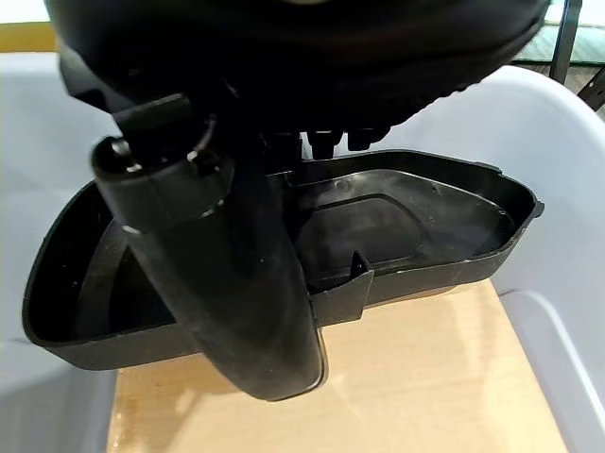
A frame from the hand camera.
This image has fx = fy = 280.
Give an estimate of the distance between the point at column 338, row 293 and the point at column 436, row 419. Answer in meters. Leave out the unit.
0.090

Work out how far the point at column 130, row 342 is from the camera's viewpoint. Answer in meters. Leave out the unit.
0.117

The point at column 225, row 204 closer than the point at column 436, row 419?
yes

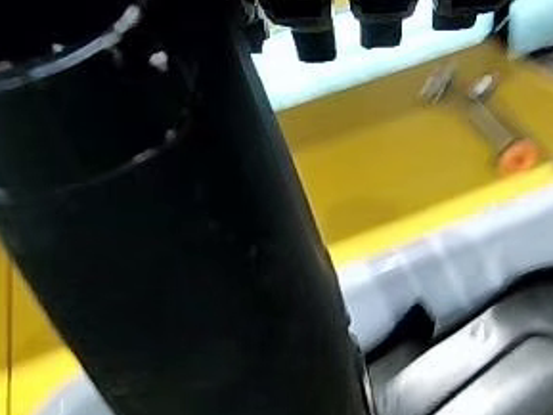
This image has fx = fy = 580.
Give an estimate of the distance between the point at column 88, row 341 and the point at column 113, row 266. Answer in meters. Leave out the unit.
0.014

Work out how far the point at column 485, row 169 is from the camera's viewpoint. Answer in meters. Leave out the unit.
0.762

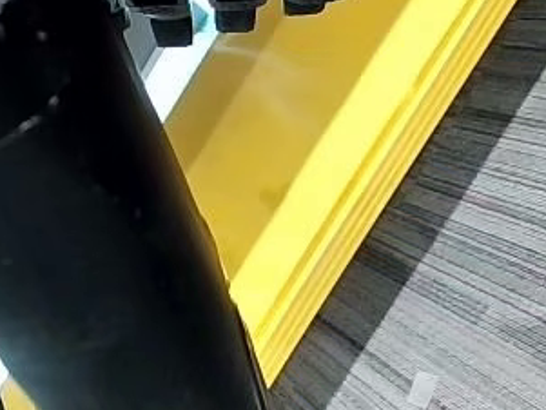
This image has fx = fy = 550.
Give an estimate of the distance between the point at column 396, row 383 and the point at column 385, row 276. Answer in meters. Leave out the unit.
0.140

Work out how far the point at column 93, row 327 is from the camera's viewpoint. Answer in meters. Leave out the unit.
0.073

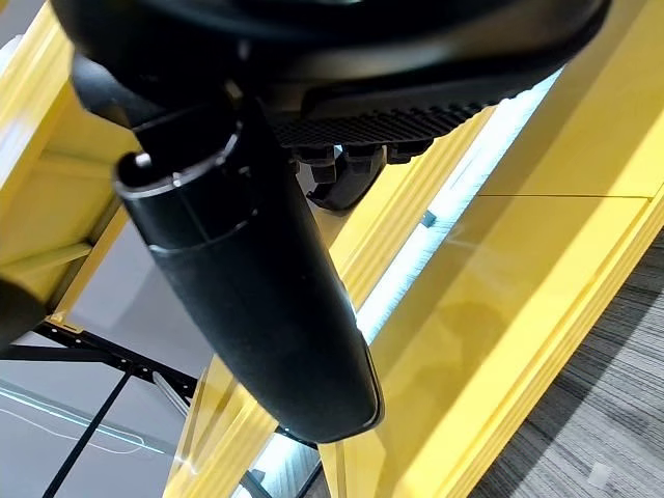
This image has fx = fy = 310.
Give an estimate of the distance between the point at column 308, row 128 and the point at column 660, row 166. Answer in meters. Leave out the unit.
0.742

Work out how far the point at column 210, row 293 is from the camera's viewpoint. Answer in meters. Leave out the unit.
0.069

